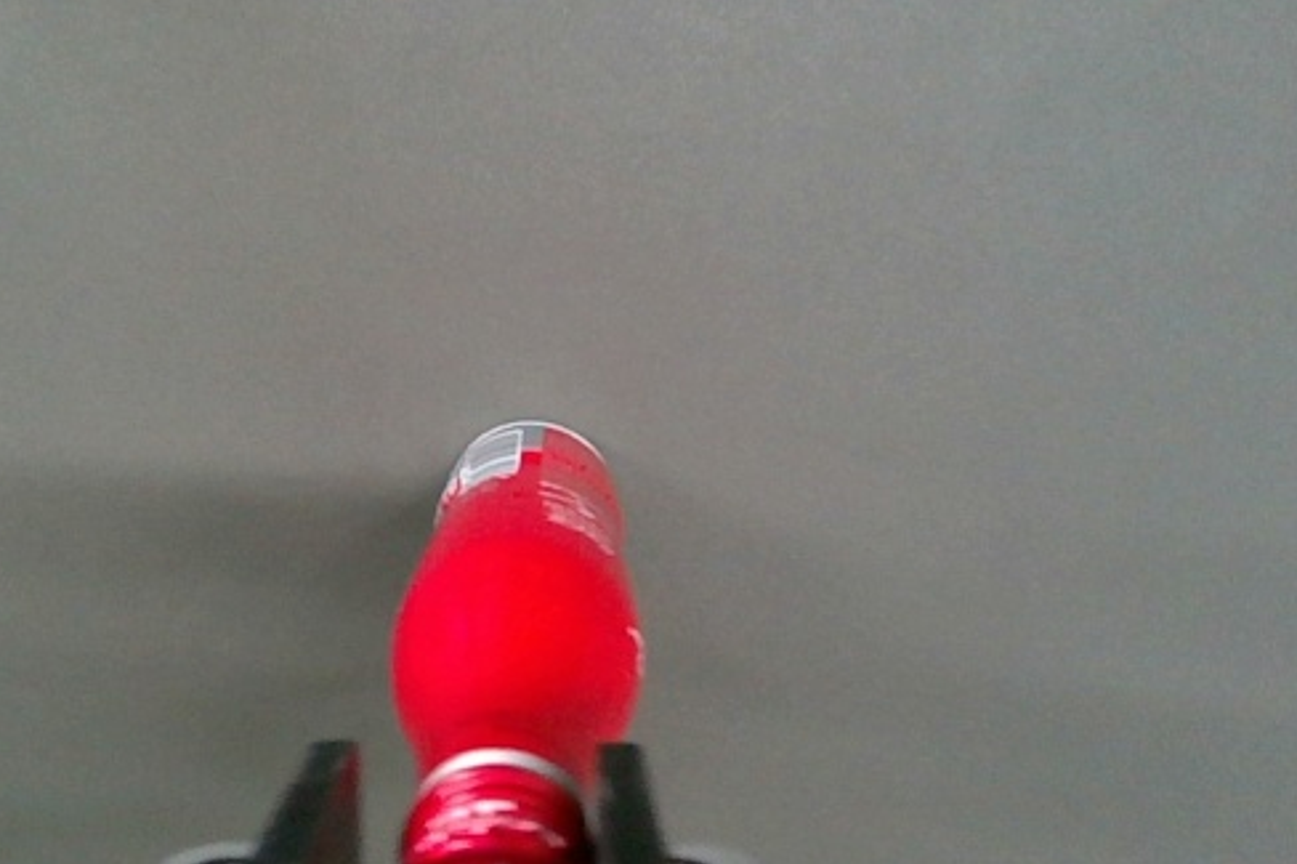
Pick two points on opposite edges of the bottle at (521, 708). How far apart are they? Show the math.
Physical size ≈ 3.8 cm
Edges: (398, 702), (629, 715)
Size in pixels = √((629 - 398)² + (715 - 702)²) = 231 px
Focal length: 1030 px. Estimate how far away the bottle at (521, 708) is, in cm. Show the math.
Depth = focal length × physical size / size in pixels = 1030 × 3.8 / 231 = 16.9 cm
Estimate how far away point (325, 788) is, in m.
0.138
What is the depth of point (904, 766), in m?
0.338
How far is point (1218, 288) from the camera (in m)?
0.304
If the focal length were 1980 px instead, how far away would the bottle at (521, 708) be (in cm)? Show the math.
Depth = focal length × physical size / size in pixels = 1980 × 3.8 / 231 = 32.6 cm
